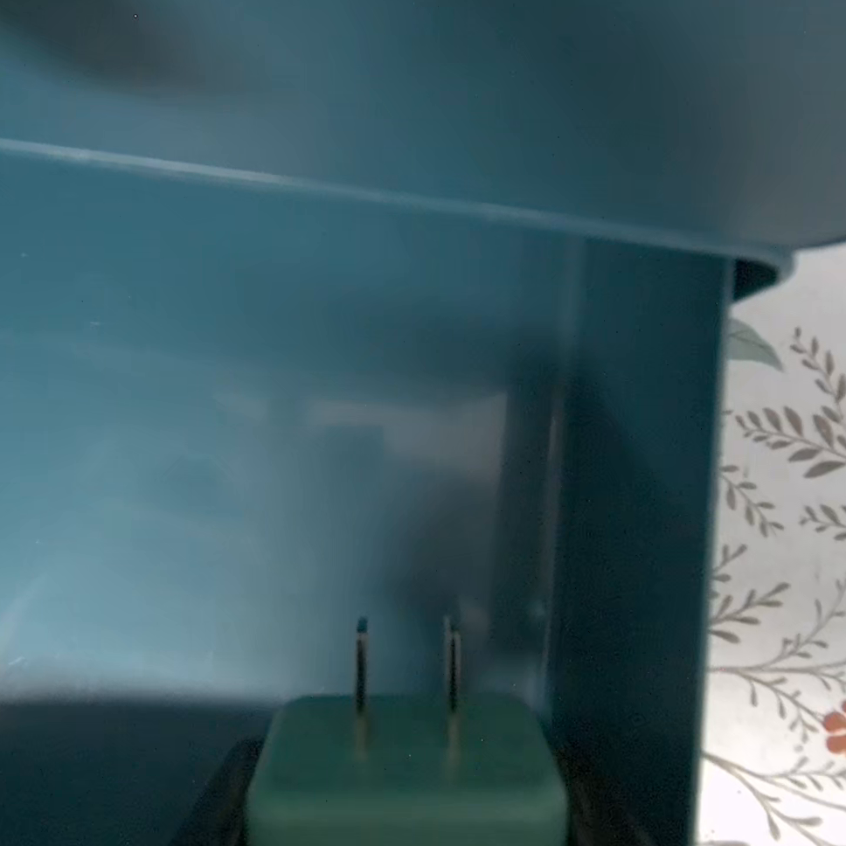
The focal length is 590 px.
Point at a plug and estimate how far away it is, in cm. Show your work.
Pixel: (405, 830)
Edge pixels: (247, 795), (566, 795)
Size in pixels = 566 - 247 = 319 px
Physical size ≈ 3.7 cm
Depth = focal length · physical size / size in pixels = 590 · 3.7 / 319 = 6.8 cm
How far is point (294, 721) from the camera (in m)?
0.08
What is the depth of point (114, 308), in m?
0.14
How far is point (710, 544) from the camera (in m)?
0.09
